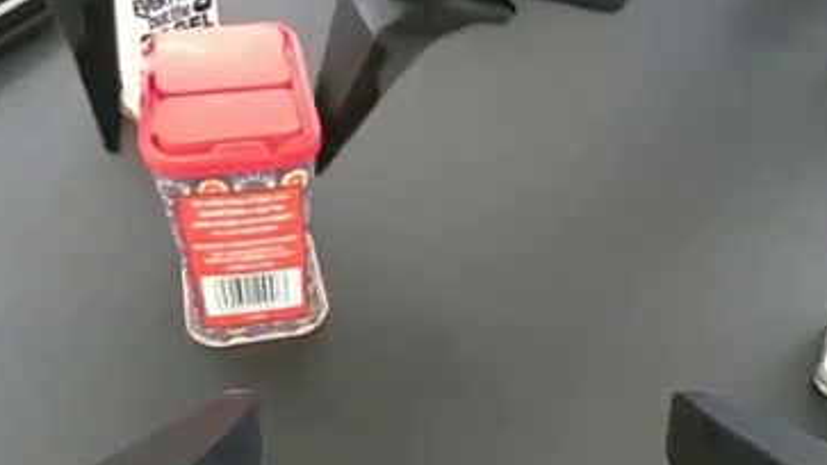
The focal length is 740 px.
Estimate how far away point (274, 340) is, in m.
0.251
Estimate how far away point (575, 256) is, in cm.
28.4
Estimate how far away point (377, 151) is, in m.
0.319
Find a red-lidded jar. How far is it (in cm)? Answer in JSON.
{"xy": [228, 124], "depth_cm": 19.3}
